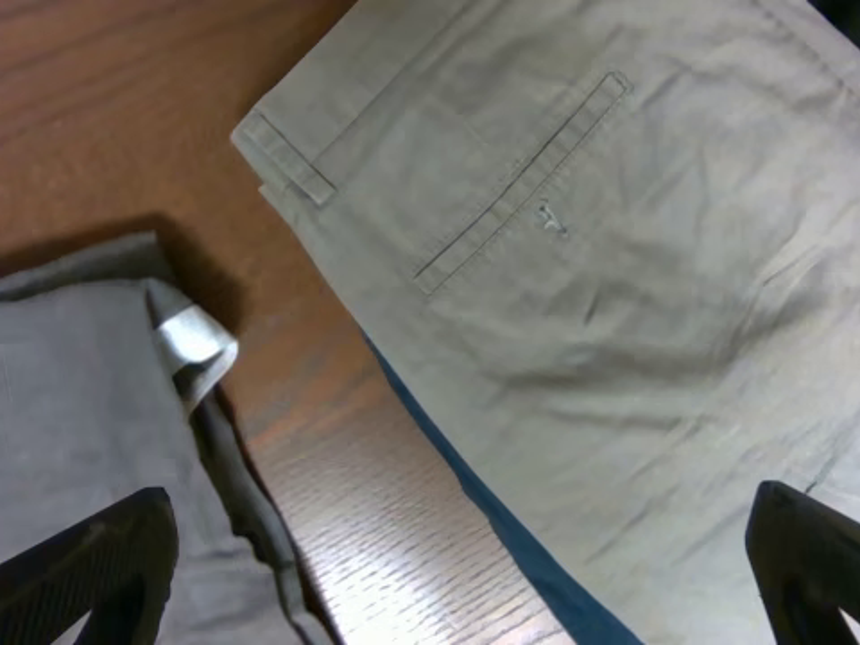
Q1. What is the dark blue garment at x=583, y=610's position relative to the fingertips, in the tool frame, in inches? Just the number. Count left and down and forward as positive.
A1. (-2.6, 7.8, 5.7)

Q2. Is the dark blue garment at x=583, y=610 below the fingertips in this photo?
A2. yes

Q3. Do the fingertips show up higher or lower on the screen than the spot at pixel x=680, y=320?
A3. lower

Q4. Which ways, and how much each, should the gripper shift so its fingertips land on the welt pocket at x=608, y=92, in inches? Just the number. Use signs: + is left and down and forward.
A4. (-2.7, -2.2, 8.6)

